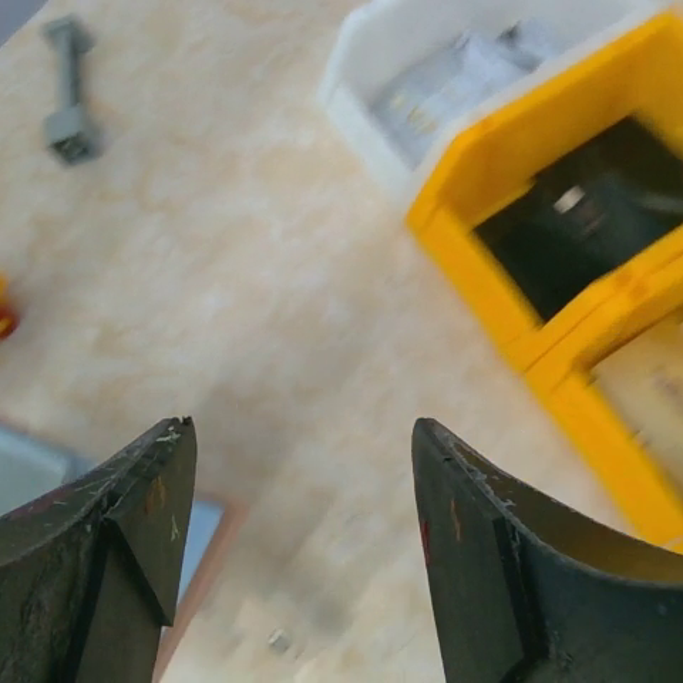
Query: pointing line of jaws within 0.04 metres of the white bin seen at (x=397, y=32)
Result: No
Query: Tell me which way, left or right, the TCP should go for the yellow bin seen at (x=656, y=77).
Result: Right
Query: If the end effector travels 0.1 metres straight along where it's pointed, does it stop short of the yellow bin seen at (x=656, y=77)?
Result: Yes
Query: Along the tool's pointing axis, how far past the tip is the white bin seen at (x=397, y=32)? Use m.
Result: Approx. 0.340 metres
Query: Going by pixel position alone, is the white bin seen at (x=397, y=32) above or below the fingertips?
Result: Above
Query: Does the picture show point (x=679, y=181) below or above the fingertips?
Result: Above
